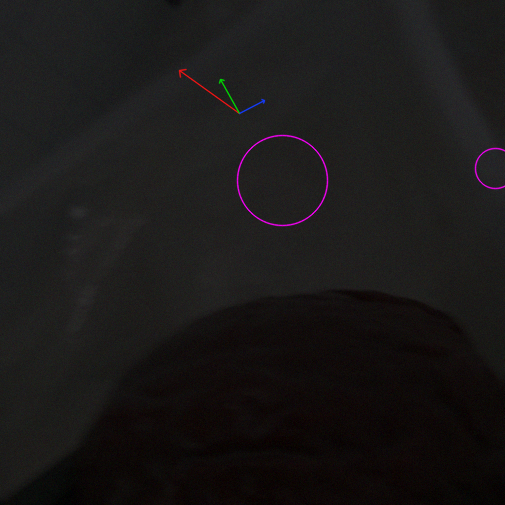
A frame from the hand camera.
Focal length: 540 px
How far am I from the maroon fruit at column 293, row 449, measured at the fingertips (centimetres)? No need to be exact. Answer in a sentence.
From the fingertips, the distance to the maroon fruit at column 293, row 449 comes to 3 cm.
